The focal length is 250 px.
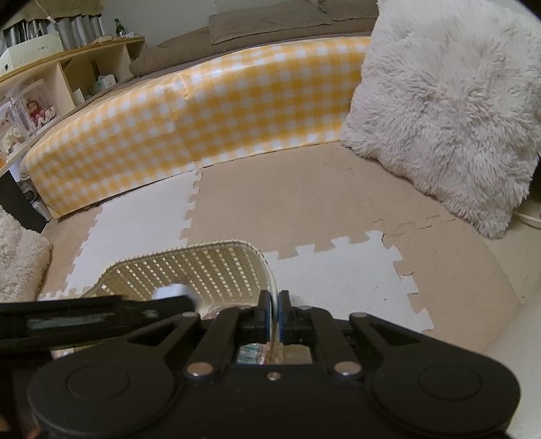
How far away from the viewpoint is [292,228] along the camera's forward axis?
1.158 ft

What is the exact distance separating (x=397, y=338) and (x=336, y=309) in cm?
19.9

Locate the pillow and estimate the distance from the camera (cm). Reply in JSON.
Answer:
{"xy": [446, 101], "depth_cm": 23.8}

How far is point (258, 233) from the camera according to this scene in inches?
14.11

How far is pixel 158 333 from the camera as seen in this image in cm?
7.0

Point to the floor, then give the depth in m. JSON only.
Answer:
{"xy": [304, 202], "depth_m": 0.388}

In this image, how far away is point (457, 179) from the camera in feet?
0.899

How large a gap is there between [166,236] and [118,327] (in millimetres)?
334

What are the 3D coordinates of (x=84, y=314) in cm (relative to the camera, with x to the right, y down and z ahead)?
(-7.8, 3.3, 7.6)

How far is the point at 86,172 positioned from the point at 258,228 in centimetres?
48.3

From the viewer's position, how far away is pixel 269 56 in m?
0.373

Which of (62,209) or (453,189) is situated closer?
(453,189)

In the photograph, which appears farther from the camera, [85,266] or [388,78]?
[85,266]

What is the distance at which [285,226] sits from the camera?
14.11 inches

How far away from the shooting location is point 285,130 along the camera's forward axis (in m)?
0.499

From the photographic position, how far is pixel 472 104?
0.208m

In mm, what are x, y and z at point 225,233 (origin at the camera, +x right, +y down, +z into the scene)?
(-76, -1, 373)

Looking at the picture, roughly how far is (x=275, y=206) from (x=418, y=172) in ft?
0.758

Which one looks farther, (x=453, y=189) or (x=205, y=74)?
(x=205, y=74)
